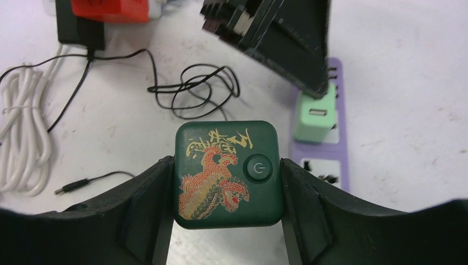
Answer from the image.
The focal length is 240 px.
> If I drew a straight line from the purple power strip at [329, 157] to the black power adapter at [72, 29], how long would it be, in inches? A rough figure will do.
13 inches
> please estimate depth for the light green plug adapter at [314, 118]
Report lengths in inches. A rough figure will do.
7 inches
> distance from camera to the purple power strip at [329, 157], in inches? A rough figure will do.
8 inches
